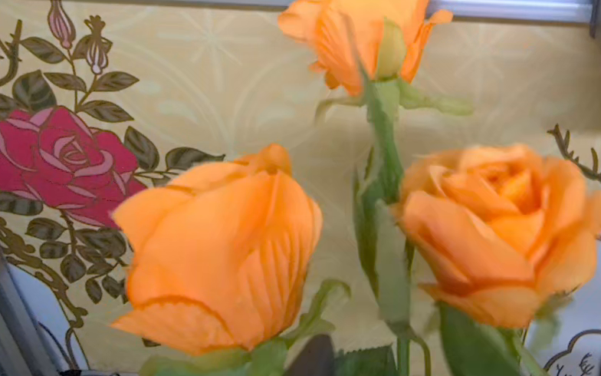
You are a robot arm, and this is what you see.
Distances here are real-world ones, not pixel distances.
Between pixel x=261, y=186 and pixel x=115, y=14, what's the distance?
Answer:
They're about 25.8 cm apart.
What's the length of the vector from pixel x=441, y=7 to pixel x=571, y=88?
Answer:
I get 11.5 cm.
Pixel x=70, y=211 is how far from the camera?
Answer:
I'd say 50.7 cm.
From the camera, how far is pixel x=115, y=14?
Answer:
Close to 38.2 cm.
What depth does the camera see pixel x=441, y=7 at?
Answer:
I'd say 28.3 cm.
distance from camera to pixel x=498, y=107?
Answer:
Around 34.2 cm.
Please report the distance between the lens and pixel x=261, y=186.
Answer:
Looks like 17.5 cm.
Tell me the distance between pixel x=70, y=211 and pixel x=498, y=107.
Answer:
Close to 36.0 cm.
